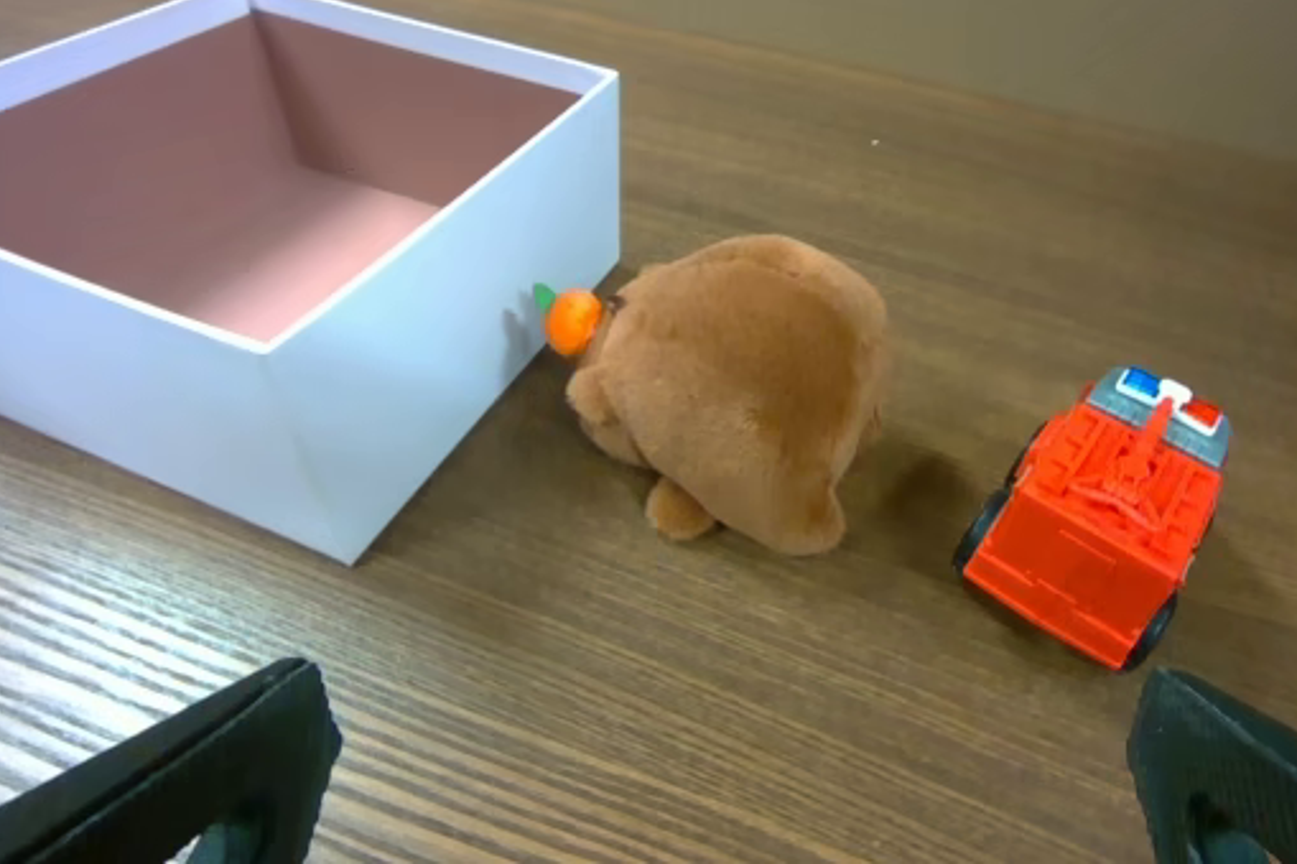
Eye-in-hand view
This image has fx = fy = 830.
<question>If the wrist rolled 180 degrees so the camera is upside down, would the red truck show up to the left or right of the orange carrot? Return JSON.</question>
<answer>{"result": "left"}</answer>
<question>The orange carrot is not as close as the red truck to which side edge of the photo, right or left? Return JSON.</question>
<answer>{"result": "right"}</answer>
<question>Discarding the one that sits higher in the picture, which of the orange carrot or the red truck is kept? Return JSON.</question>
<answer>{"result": "the red truck"}</answer>
